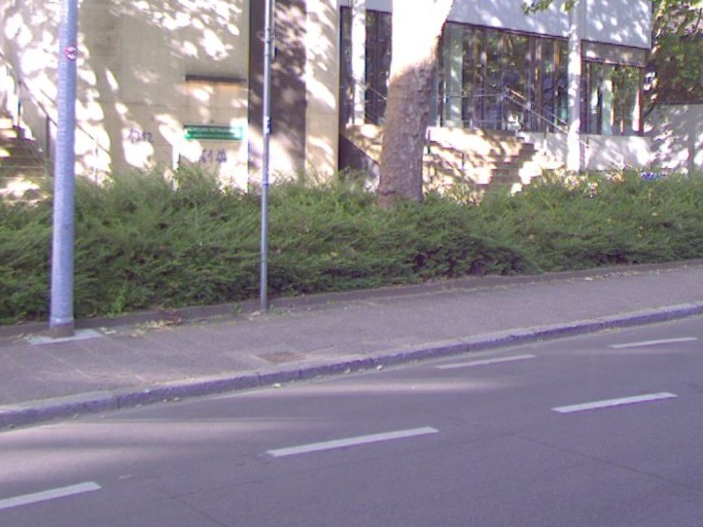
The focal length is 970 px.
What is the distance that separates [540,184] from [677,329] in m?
5.49

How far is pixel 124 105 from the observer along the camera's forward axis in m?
17.0

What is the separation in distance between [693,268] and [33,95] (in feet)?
36.3

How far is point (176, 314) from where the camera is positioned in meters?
8.92

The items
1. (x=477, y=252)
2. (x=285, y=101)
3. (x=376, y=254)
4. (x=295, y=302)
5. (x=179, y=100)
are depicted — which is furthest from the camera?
(x=285, y=101)

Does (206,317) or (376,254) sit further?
(376,254)

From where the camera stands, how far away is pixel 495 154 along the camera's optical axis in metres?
21.8

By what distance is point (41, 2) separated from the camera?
1643 centimetres

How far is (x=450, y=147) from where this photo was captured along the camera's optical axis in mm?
21428

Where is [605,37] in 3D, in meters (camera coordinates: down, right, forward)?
(-7.43, 8.70, 32.11)

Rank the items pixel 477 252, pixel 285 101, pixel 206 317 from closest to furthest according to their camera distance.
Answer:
pixel 206 317
pixel 477 252
pixel 285 101

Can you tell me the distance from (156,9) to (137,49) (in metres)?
0.79

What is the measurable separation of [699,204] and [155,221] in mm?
9210

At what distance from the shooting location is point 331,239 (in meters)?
10.4

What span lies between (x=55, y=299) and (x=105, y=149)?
30.1ft

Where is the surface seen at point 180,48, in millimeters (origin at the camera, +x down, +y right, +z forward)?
(-3790, -3128, 17532)

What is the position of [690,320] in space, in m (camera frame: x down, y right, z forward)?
(0.57, 3.53, 9.99)

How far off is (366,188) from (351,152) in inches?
343

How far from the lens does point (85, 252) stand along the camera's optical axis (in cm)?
911

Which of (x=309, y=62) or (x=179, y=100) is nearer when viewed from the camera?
(x=179, y=100)

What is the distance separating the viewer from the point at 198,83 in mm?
17786

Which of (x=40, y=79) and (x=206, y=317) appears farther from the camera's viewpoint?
(x=40, y=79)

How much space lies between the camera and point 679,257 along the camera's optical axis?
13795 mm
